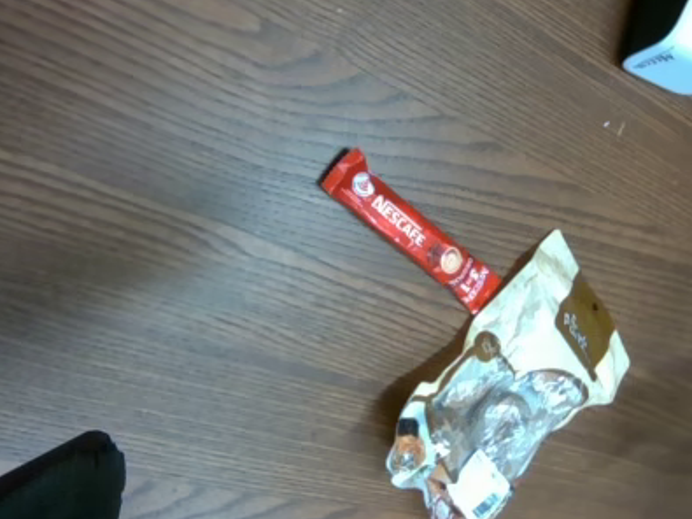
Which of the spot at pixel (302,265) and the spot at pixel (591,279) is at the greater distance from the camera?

The spot at pixel (591,279)

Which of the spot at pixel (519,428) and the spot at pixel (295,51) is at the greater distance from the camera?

The spot at pixel (519,428)

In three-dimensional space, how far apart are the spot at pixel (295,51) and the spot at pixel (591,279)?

29.3 cm

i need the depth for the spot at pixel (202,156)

34.5 cm

